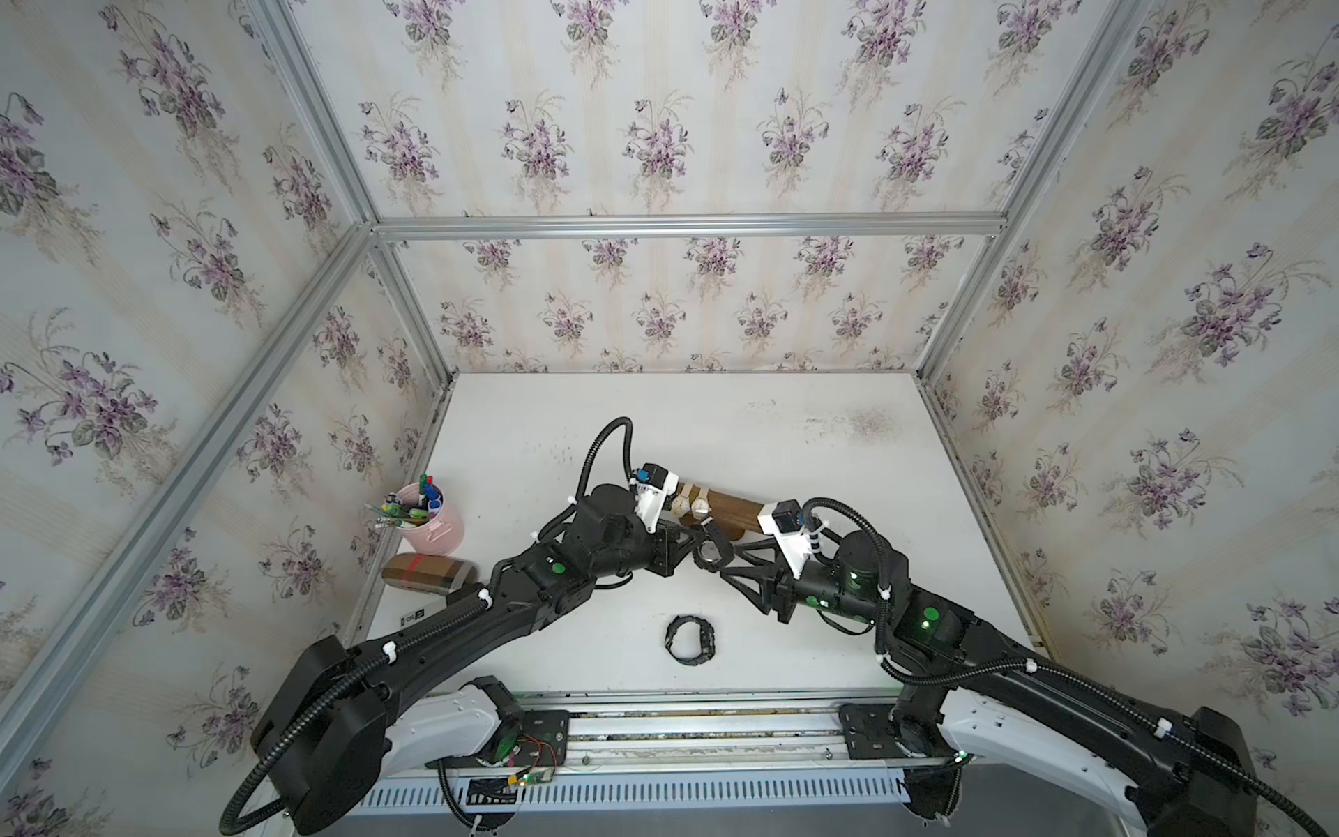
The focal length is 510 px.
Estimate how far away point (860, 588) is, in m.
0.558
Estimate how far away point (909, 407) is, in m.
1.164
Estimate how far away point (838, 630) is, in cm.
64.8
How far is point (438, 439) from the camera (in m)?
1.097
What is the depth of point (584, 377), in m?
1.237
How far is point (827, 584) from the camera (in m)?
0.617
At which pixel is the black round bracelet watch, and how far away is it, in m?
(707, 649), 0.783 m
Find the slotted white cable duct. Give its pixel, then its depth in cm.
(363, 790), 43.4 cm
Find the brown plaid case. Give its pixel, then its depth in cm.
(425, 572), 86.6 cm
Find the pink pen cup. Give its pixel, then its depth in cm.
(420, 510), 84.2 cm
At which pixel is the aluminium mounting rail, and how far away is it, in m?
(777, 731), 0.754 m
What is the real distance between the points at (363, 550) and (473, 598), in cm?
57.1
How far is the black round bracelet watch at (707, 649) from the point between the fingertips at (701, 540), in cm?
17.5
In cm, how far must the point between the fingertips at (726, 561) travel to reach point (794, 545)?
11.6
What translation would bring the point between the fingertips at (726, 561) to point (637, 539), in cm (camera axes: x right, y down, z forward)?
-12.0, -3.6, -2.6
